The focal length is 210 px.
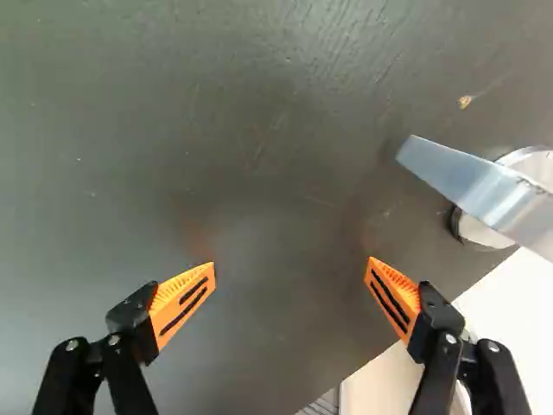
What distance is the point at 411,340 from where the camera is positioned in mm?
117

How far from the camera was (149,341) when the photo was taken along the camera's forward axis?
0.11 metres

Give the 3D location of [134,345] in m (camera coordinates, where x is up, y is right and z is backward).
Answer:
(-0.062, -0.072, -0.098)

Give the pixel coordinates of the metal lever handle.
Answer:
(474, 184)

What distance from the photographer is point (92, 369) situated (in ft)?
0.31

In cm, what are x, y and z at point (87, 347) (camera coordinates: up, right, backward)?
(-6.3, -9.5, -9.7)

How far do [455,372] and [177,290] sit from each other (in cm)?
15.4

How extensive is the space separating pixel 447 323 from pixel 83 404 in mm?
173

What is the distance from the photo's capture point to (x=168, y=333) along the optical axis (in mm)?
125

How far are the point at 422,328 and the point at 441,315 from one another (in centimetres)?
1.4

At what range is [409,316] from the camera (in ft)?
0.39

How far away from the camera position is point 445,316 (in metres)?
0.11

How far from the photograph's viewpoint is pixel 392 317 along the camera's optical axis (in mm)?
139

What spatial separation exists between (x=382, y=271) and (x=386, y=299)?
0.066 ft

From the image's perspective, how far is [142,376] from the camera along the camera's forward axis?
0.264ft
